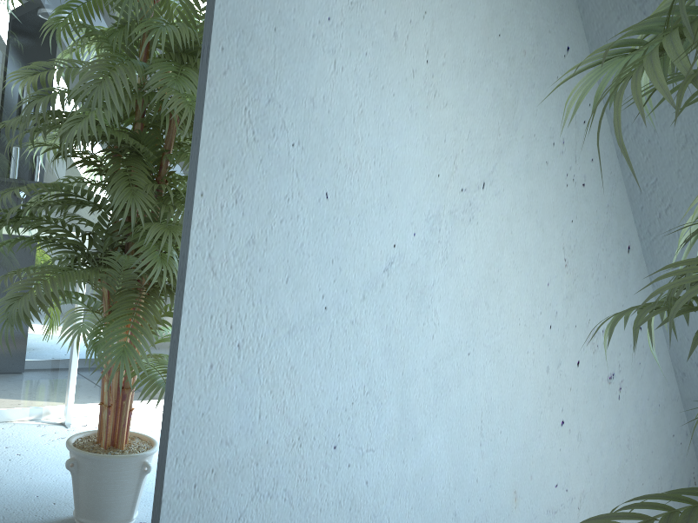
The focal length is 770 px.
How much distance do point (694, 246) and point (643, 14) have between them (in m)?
0.66

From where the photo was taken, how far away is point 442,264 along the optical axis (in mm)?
1745

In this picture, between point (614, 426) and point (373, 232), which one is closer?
point (373, 232)

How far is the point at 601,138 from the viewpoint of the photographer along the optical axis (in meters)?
2.08

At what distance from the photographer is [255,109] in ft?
4.58

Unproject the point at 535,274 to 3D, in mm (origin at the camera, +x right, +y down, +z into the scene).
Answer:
(470, 32, 1960)

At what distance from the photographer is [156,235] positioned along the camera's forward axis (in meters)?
1.32

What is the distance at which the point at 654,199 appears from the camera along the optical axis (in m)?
2.13

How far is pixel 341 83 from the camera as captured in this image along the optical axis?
1.51m

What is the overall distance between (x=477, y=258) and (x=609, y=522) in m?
1.12

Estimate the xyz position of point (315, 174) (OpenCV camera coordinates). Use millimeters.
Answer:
(-64, -170, 1495)

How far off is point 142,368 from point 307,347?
0.34m

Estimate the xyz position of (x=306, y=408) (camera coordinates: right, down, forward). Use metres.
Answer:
(-0.09, 0.29, 1.54)

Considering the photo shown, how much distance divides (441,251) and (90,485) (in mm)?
876

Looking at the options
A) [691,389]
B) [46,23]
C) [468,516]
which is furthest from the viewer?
[691,389]

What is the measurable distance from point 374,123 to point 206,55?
1.29ft

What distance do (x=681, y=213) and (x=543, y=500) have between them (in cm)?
86

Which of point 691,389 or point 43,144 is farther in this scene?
point 691,389

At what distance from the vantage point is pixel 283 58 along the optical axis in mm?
1421

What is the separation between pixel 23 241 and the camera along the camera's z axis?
1.18 metres

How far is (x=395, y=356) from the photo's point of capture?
5.52 feet

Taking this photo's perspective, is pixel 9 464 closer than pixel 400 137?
Yes

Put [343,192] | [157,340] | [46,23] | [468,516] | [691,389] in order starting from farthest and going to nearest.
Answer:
[691,389] → [468,516] → [343,192] → [157,340] → [46,23]
